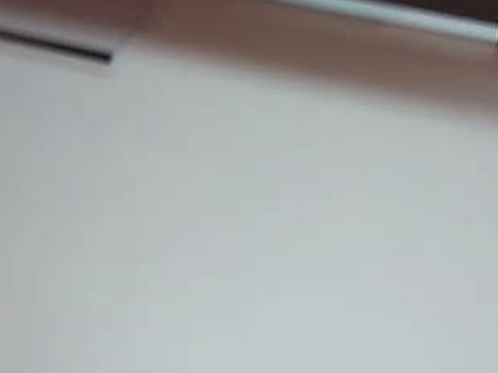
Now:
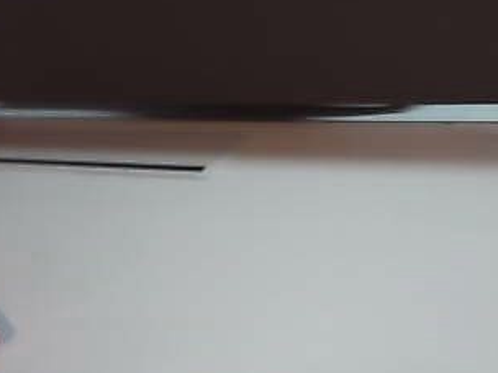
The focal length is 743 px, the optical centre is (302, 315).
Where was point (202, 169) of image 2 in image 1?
[109, 58]
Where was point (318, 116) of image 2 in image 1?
out of view
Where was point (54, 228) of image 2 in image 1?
out of view
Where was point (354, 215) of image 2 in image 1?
[276, 162]
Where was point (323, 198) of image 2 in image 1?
[244, 130]
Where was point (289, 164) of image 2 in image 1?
[207, 66]
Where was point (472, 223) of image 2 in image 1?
[393, 190]
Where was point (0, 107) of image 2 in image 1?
out of view
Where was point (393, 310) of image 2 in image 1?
[311, 308]
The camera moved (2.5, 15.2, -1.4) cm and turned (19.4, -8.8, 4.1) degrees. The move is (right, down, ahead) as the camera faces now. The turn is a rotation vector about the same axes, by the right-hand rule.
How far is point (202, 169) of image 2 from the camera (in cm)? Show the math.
Same point in image 1: (109, 58)
Lens distortion: small
With the camera's turn undone = (109, 58) rotated by (-19.4, 8.8, -4.1) degrees = (227, 332)
Shift in y = 332 − 169 = 163 px
Pixels from centre = 332 − 315 = 17 px
Depth = (focal length × move down − pixels from centre × move ahead) / shift = (743 × 15.2 − 17 × (-1.4)) / 163 = (11293.6 − (-23.8)) / 163 = 11317.4 / 163 = 69.4 cm
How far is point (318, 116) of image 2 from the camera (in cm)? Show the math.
Same point in image 1: out of view, so can't triangulate
Depth ≈ 77.6 cm
